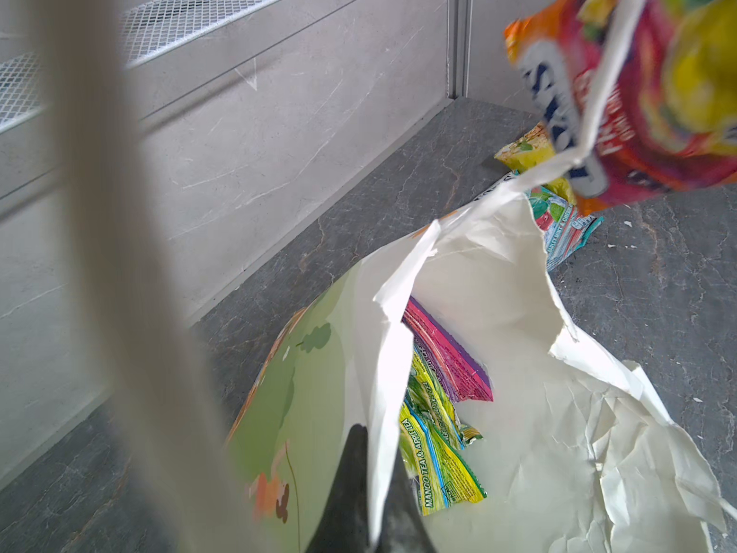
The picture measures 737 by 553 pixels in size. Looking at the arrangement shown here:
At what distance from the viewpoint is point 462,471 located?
10.36 inches

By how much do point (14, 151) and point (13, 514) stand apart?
1.158 feet

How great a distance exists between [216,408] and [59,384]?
198 mm

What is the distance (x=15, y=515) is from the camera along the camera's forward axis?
353mm

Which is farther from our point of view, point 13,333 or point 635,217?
point 635,217

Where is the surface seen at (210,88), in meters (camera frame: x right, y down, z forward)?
(-0.186, -0.208, 0.370)

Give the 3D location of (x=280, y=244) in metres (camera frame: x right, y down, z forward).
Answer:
(-0.142, -0.050, 0.513)

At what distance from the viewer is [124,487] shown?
34.7 centimetres

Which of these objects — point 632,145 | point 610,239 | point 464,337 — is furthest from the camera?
point 610,239

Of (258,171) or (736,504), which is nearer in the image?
(736,504)

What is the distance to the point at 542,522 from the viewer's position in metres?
0.246

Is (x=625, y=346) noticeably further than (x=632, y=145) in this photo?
Yes

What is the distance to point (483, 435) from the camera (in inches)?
10.99

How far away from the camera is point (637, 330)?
0.342 meters

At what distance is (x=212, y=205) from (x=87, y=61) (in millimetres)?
179

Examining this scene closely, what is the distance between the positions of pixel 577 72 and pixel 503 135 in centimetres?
44.8

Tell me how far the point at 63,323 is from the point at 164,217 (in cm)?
15.5

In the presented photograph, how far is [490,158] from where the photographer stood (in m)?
0.542

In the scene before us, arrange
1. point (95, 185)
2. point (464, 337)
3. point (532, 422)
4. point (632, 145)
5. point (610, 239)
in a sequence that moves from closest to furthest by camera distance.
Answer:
point (632, 145) → point (464, 337) → point (532, 422) → point (95, 185) → point (610, 239)

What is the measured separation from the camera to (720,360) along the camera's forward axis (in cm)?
31.2

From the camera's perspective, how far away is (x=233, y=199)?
0.451m

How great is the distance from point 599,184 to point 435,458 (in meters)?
0.221

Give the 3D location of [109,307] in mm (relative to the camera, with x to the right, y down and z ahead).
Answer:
(-316, 34, 393)
